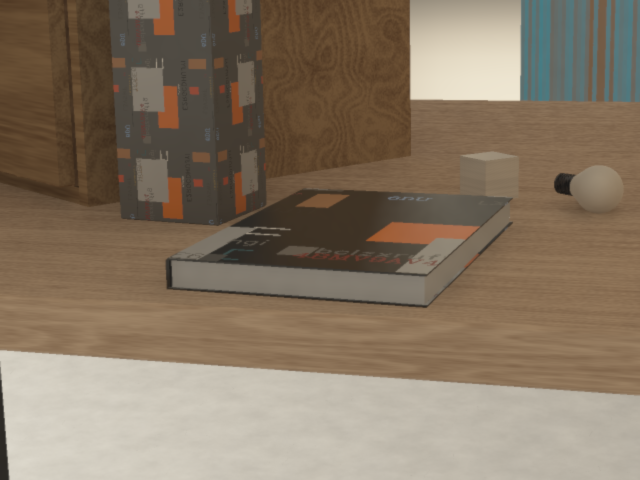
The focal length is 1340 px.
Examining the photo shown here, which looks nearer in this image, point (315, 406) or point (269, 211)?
point (269, 211)

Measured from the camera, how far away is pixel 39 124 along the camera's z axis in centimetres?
91.4

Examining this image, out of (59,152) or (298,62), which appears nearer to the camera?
(59,152)

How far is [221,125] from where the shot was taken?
2.711 feet

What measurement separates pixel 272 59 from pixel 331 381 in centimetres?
179.0

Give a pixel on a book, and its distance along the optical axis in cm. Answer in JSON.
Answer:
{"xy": [346, 247], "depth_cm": 69.3}

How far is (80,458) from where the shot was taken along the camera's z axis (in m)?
2.342

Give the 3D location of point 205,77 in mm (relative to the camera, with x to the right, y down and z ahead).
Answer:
(-70, -99, 814)

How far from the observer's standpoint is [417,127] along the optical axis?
1245mm

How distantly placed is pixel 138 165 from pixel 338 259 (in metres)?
0.225

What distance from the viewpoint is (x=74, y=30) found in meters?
0.880

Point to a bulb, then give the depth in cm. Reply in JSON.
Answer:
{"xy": [592, 188], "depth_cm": 82.8}

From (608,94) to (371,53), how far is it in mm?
4799

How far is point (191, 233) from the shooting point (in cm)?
81.3

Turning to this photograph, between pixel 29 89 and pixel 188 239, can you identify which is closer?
pixel 188 239

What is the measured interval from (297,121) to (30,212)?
22.1 cm

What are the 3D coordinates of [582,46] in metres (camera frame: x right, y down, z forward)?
(1.137, -0.838, 5.797)

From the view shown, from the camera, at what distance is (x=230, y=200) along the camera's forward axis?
844mm

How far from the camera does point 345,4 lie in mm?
1016
